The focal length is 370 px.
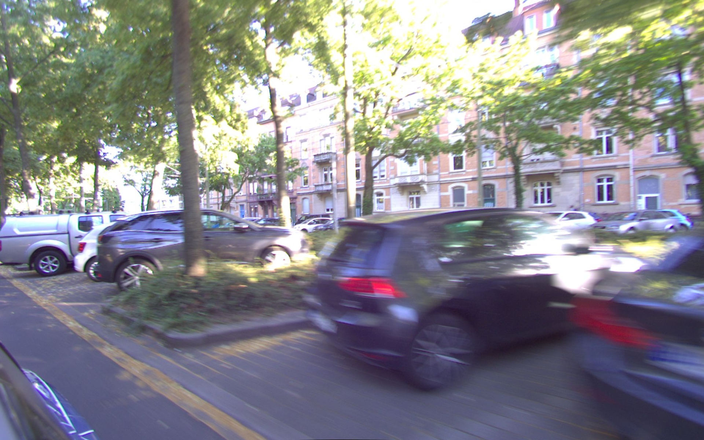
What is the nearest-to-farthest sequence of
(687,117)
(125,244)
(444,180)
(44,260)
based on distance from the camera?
1. (125,244)
2. (44,260)
3. (687,117)
4. (444,180)

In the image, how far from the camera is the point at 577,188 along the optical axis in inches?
1179

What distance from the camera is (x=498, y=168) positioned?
33.9 metres

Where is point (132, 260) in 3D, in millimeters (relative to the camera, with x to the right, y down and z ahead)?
(-4090, 783, 6991)

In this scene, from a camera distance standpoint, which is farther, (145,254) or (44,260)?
(44,260)

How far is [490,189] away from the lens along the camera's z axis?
127 ft

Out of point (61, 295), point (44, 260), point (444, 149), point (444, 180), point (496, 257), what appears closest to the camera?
point (496, 257)

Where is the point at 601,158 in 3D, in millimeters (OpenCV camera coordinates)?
(20134, -4643, 28945)

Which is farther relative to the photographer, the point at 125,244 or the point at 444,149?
the point at 444,149

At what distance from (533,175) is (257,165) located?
27096mm

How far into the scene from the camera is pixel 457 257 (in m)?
3.05

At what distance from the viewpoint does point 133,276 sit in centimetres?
702

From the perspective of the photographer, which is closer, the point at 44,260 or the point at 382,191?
the point at 44,260

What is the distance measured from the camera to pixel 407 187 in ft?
131

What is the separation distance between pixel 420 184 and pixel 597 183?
1508 cm

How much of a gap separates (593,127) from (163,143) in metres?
31.7

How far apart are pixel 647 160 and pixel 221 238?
32.1 meters

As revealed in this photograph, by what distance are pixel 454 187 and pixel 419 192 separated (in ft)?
13.9

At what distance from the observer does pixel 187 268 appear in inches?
245

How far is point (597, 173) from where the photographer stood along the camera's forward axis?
2914 cm

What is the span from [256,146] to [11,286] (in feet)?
93.6

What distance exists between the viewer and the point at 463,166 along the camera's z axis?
36146 millimetres

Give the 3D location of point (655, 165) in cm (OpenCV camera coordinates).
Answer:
(2269, -381, 2690)
